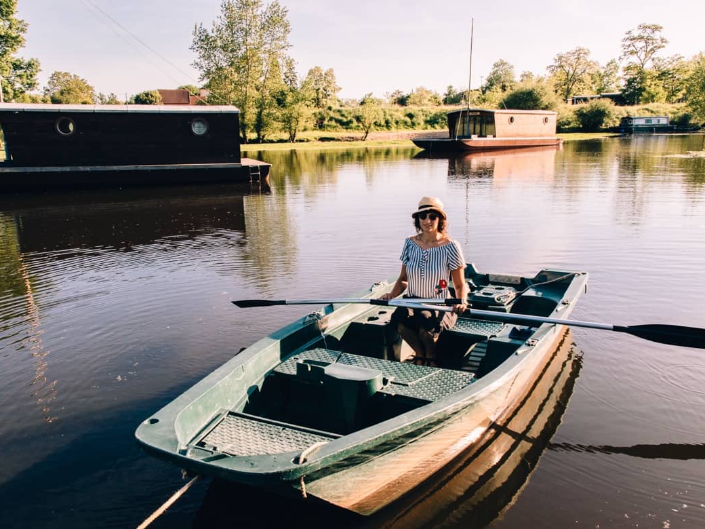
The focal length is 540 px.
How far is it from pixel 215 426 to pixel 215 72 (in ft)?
191

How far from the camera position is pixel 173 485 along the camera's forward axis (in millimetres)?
4621

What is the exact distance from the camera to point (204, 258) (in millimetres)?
12312

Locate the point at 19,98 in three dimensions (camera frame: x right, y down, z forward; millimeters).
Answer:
(-30686, -15295, 49768)

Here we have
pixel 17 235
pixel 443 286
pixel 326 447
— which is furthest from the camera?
pixel 17 235

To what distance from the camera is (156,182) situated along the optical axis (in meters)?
24.6

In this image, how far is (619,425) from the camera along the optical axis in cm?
540

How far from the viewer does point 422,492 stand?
175 inches

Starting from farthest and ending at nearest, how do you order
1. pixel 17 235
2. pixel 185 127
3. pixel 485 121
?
pixel 485 121, pixel 185 127, pixel 17 235

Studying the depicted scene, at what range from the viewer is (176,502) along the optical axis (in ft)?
14.5

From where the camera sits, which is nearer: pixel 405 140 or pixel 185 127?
pixel 185 127

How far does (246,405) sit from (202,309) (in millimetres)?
4442

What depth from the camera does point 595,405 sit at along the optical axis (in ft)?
19.0

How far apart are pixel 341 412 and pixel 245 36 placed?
190 feet

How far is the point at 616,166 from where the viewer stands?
28973mm

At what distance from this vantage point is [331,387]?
4.66 m

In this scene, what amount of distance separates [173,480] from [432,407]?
7.78ft

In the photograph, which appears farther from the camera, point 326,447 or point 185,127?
point 185,127

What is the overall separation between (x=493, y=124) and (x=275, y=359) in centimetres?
4148

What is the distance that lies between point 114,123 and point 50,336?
18.7 metres

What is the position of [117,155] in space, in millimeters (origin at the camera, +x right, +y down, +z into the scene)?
(-10567, -4894, 24271)

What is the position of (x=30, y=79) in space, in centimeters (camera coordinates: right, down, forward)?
(-3034, -1742, 5086)
